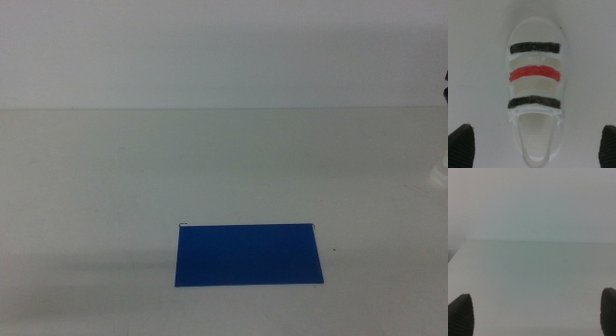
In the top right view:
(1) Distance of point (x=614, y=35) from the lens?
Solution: approx. 0.197 meters
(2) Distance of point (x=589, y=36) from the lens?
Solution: approx. 0.199 meters
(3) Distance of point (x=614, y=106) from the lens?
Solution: approx. 0.202 meters
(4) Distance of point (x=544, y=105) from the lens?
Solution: approx. 0.157 meters
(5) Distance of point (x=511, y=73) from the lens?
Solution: approx. 0.173 meters
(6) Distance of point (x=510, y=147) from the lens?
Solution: approx. 0.215 meters
